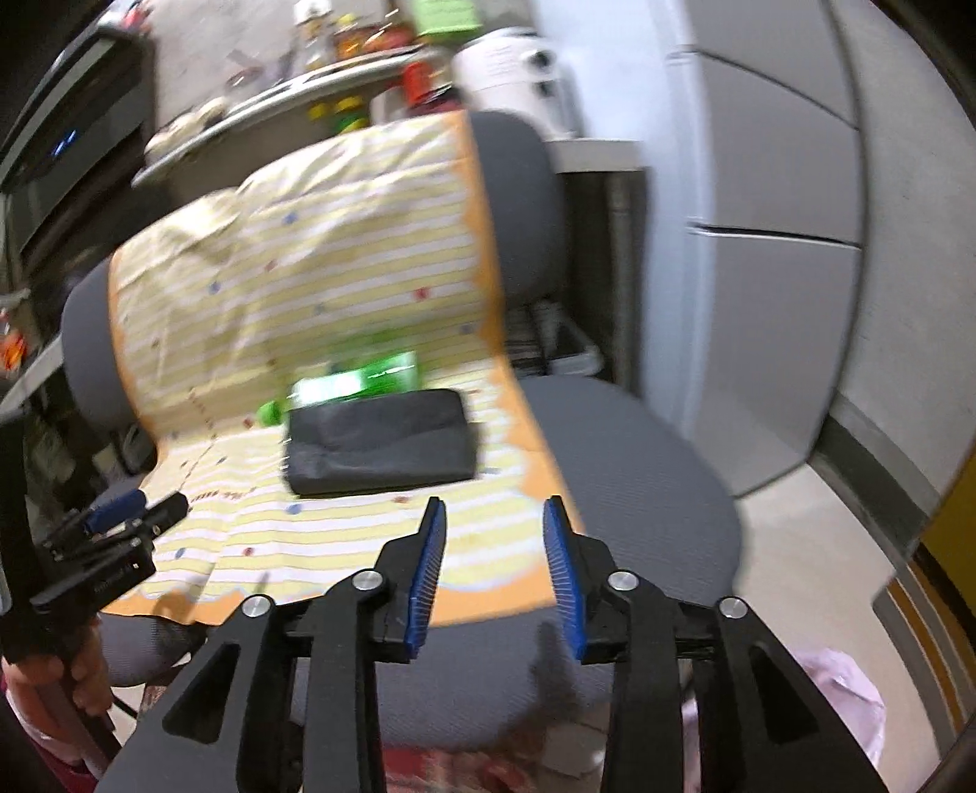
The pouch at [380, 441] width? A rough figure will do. Roughly 9 centimeters.
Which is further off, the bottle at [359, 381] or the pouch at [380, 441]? The more distant is the bottle.
